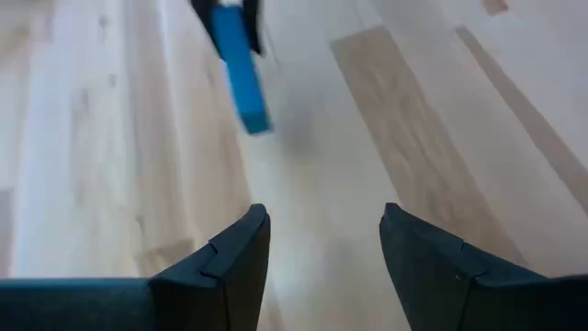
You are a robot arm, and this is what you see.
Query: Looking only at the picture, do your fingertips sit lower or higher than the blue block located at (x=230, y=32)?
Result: lower
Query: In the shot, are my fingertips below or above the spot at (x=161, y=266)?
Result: above
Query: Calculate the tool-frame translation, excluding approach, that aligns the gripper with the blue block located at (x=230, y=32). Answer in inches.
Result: 1.7 in to the left, 2.7 in up
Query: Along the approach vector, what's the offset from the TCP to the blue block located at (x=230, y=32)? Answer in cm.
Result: 6.6 cm
